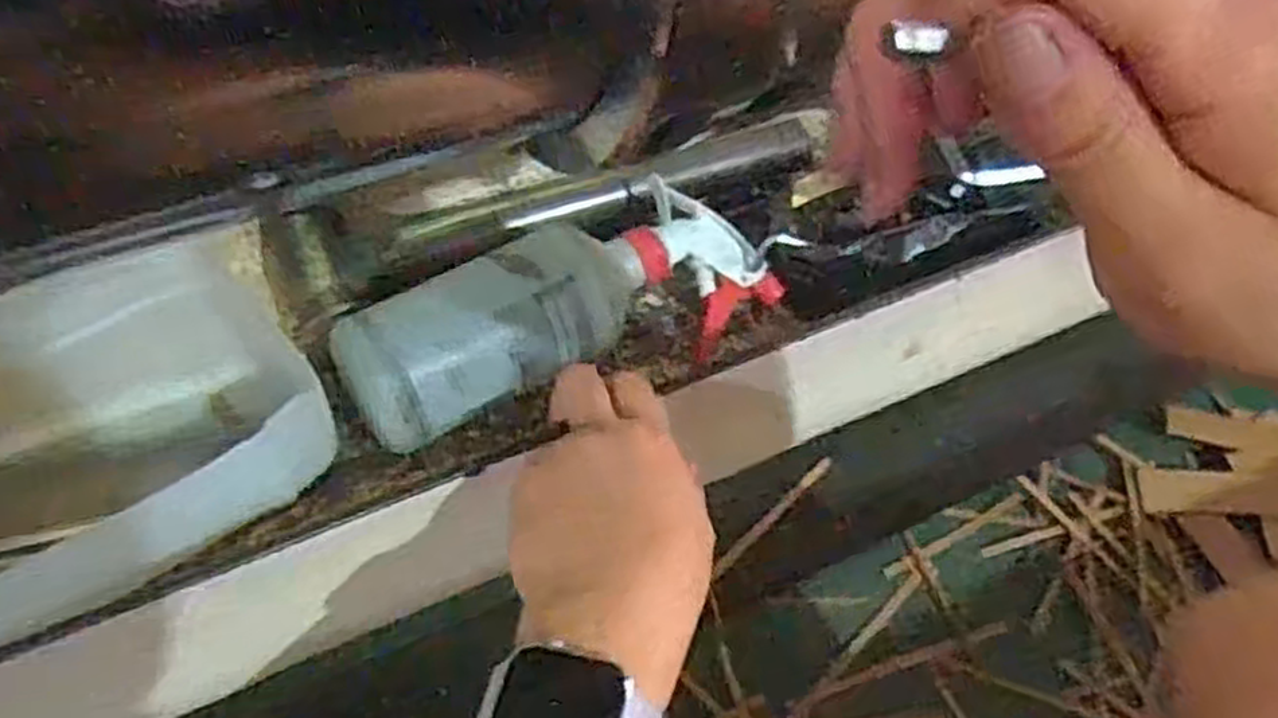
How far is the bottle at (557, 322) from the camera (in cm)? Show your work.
Edges: (362, 412), (747, 238)
Real size ≈ 21.0 cm
Size in pixels = √((747 − 362)² + (412 − 238)²) = 422 px
Focal length ≈ 980 px
Depth = focal length × real size ÷ size in pixels = 980 × 21.0 ÷ 422 = 48.8 cm
